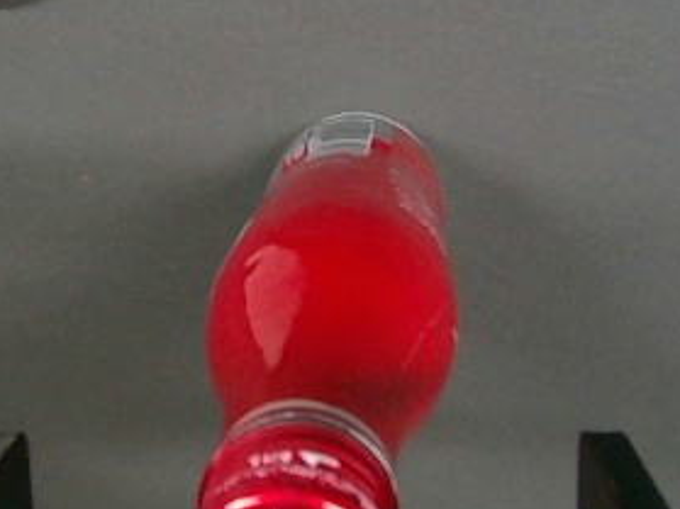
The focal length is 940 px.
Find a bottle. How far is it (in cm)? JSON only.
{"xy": [332, 298], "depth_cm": 16.7}
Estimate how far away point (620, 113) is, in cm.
28.5
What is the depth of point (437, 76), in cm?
28.4
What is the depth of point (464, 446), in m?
0.308
